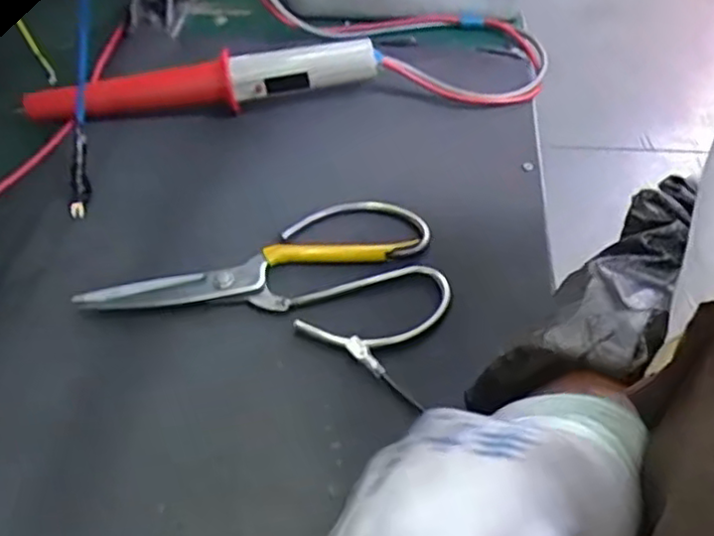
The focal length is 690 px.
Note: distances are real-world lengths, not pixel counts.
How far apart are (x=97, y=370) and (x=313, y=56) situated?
0.270 meters

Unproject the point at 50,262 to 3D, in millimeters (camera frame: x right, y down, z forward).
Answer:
(-184, -3, 413)

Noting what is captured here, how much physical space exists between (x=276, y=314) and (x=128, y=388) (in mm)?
87

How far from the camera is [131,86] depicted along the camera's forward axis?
489mm

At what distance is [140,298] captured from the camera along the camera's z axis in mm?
388

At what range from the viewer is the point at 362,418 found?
343mm

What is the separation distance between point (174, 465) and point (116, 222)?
19.4 cm

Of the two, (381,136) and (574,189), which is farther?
(574,189)

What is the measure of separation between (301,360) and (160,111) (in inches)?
9.72

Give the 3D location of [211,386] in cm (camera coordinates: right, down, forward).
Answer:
(-7.4, 6.0, 34.9)

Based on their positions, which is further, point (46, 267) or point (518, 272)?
point (518, 272)

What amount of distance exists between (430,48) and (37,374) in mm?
397

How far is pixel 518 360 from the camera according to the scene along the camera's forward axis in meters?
0.261

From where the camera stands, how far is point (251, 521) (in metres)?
0.306

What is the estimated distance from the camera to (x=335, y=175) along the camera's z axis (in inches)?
19.51

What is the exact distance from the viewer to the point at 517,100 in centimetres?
52.0

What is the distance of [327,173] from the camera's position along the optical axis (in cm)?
49.3

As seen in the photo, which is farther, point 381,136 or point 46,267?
point 381,136

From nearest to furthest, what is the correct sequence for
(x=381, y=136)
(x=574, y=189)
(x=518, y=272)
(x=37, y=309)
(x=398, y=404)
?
(x=398, y=404) < (x=37, y=309) < (x=381, y=136) < (x=518, y=272) < (x=574, y=189)

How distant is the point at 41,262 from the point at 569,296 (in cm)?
30.4

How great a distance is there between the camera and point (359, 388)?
354mm

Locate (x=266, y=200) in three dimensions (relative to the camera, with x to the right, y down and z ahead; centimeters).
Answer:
(-6.4, -4.8, 48.9)

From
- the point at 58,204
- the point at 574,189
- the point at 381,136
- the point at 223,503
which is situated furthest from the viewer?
the point at 574,189
